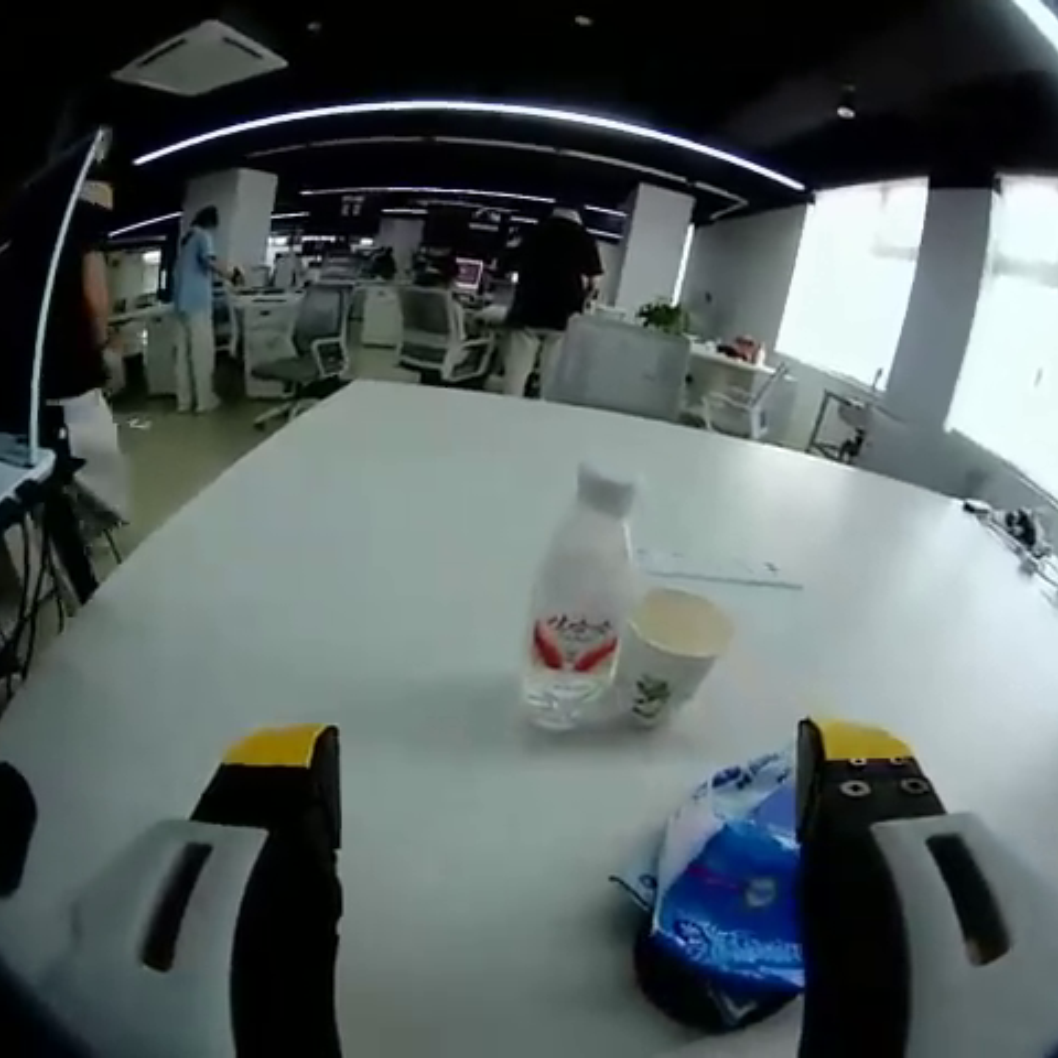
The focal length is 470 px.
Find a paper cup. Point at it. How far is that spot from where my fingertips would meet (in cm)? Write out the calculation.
Where the fingertips would meet: at (559, 704), depth ≈ 12.4 cm
Paper cup: at (677, 629), depth ≈ 28.9 cm
Ahead = object depth − fingertip depth = 28.9 − 12.4 = 16.5 cm
Right of the fingertips ≈ 7.2 cm
Down from the fingertips ≈ 1.6 cm
Total distance = √(ahead² + right² + down²) = √(16.5² + 7.2² + 1.6²) = 18.1 cm
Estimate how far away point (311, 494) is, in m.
0.487
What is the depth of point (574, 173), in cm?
466.1
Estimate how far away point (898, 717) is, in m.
0.328
